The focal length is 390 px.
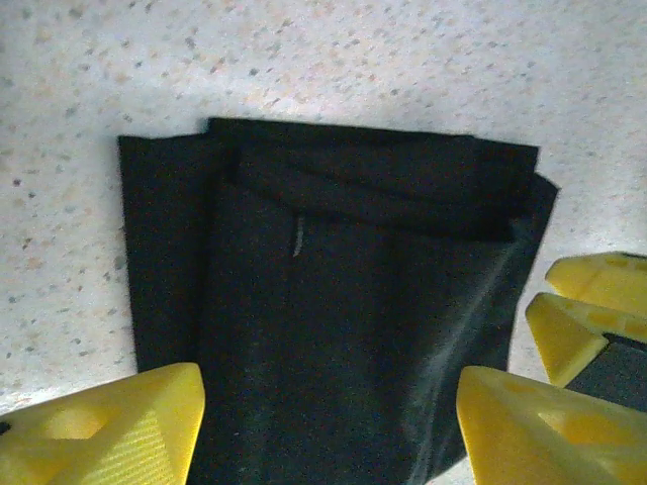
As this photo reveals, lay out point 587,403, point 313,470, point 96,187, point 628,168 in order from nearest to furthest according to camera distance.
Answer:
point 587,403
point 96,187
point 313,470
point 628,168

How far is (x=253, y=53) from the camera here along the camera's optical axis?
15.6 centimetres

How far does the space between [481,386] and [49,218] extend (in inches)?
5.63

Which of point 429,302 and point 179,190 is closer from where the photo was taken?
point 179,190

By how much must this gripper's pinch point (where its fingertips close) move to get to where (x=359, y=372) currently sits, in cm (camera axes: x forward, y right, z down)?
(10.2, 1.7, 3.1)

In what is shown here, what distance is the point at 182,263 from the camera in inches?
6.04

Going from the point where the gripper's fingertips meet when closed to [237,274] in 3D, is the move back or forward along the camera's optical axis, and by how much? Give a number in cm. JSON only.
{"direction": "forward", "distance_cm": 5.8}

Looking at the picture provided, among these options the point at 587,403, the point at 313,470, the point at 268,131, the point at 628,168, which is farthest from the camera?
the point at 628,168

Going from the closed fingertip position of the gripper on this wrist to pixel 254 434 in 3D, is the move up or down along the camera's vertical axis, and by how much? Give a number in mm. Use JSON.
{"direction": "down", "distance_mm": 50}

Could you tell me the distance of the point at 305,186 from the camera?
163 millimetres

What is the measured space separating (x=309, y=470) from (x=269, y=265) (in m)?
0.119

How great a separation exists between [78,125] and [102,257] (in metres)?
0.047

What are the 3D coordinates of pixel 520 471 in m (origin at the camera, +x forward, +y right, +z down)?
(0.065, 0.033, 0.038)

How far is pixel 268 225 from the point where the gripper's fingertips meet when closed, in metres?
0.074

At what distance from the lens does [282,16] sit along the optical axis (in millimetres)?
158

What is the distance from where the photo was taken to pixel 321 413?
194 millimetres

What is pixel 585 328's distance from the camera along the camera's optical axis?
156 millimetres

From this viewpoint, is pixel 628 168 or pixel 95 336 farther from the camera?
pixel 628 168

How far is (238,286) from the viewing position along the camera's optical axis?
15.2cm

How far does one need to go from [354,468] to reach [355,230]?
132 millimetres

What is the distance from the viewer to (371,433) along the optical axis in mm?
207

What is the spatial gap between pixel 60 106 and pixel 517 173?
236 millimetres

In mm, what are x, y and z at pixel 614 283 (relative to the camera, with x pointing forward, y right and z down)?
(200, 149, 21)

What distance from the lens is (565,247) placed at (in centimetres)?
31.5

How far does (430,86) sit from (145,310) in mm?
174

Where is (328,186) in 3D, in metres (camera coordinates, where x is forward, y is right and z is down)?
(0.167, 0.002, -0.024)

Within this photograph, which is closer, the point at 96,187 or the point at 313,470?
the point at 96,187
